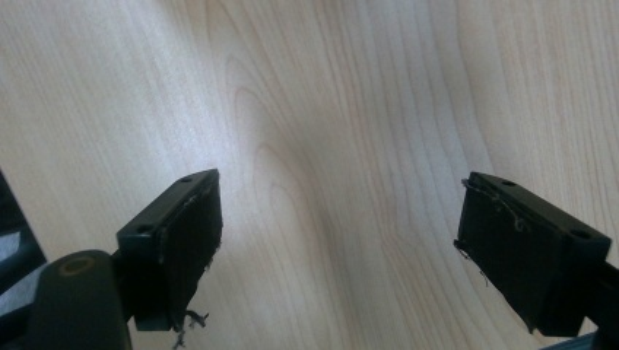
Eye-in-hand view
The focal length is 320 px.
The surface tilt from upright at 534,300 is 2 degrees.
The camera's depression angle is 80 degrees.
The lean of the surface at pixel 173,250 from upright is 7 degrees.
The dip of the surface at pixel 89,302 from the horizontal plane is 80 degrees.
